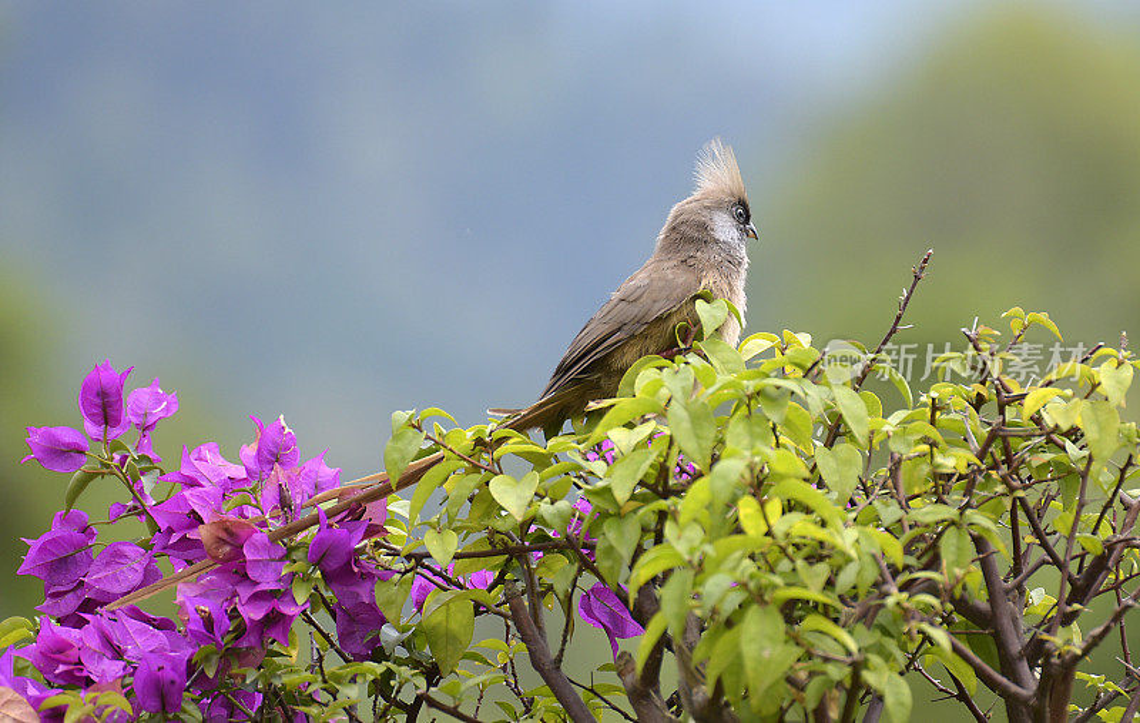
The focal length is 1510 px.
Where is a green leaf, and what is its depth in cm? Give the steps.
Pixel: (764, 649)
Endpoints: (763, 608), (764, 690)
Span in the image = √((764 − 763)² + (690 − 608)²) = 82 px
Actual span ≈ 4.0 cm
Depth = focal length × actual span ÷ span in the image = 1510 × 4.0 ÷ 82 = 73.7 cm
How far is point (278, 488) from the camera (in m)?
0.938
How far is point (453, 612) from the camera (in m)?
0.905
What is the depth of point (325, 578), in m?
0.915
